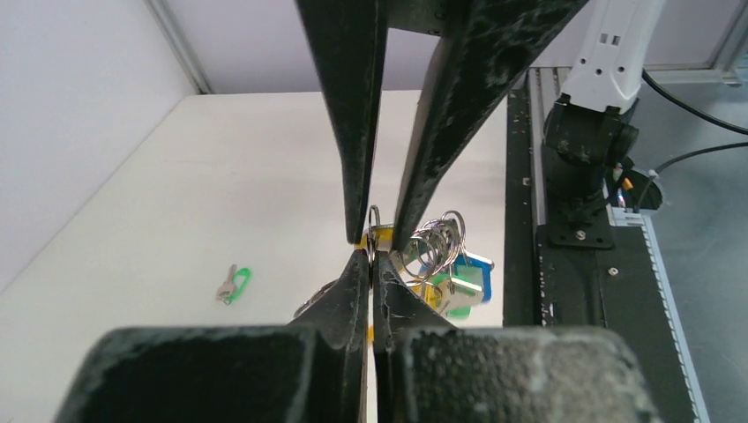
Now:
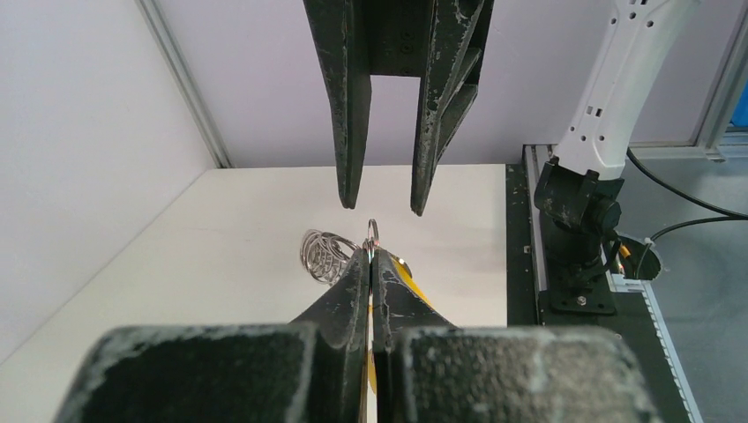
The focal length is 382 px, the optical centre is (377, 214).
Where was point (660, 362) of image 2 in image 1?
[652, 295]
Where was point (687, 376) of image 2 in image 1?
[678, 308]
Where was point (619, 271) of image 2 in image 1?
[620, 205]
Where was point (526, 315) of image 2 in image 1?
[523, 249]
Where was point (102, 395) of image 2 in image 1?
on the gripper
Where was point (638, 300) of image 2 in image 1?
[637, 235]
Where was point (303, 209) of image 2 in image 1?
[292, 139]
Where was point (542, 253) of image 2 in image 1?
[543, 186]
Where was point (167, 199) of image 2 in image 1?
[145, 129]
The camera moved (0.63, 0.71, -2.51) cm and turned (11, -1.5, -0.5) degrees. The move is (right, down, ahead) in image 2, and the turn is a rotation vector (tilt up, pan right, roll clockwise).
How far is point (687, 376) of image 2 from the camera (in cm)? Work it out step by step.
In image 1: (678, 308)
Lens distortion: small
Corrected for the turn = (678, 308) rotated by (-11, 1.5, 0.5) degrees = (716, 397)
Shift in x = 716 - 687 = 29 px
Pixels from centre = 716 - 377 = 339 px
Depth = (focal length × move right - pixels from centre × move ahead) / shift = (382 × 0.63 - 339 × (-2.51)) / 29 = (240.66 - (-850.89)) / 29 = 1091.55 / 29 = 37.6 cm
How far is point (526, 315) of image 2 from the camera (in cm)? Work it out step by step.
In image 1: (523, 249)
Lens distortion: small
Corrected for the turn = (523, 249) rotated by (-11, 1.5, 0.5) degrees = (540, 327)
Shift in x = 540 - 526 = 14 px
Pixels from centre = 540 - 377 = 163 px
Depth = (focal length × move right - pixels from centre × move ahead) / shift = (382 × 0.63 - 163 × (-2.51)) / 14 = (240.66 - (-409.13)) / 14 = 649.79 / 14 = 46.4 cm
